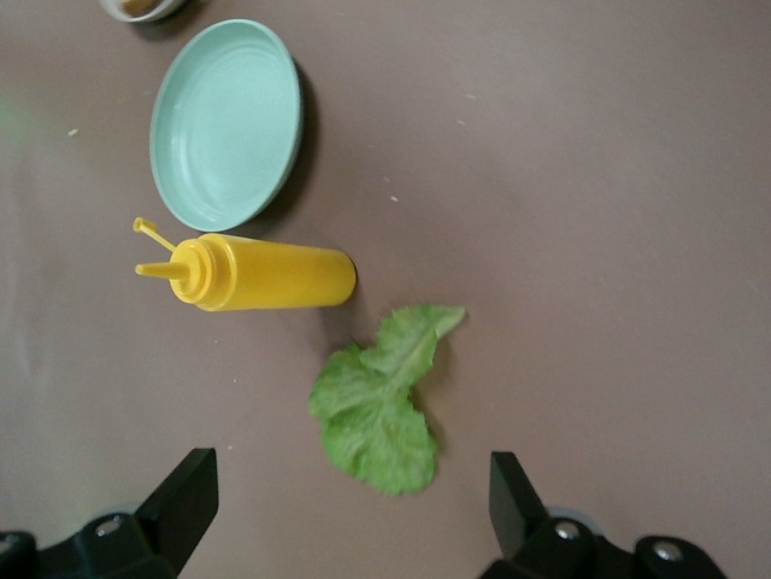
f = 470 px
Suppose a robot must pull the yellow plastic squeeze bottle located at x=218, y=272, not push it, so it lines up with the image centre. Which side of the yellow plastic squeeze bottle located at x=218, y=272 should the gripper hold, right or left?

right

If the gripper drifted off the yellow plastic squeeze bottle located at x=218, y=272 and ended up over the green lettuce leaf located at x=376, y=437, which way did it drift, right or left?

right

